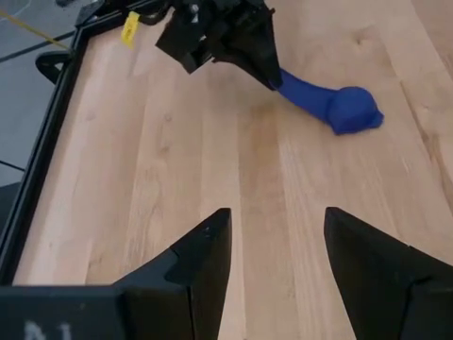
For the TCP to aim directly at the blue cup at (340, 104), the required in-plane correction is 8 cm right and 2 cm up.
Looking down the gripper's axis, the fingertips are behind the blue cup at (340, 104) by 22 cm.
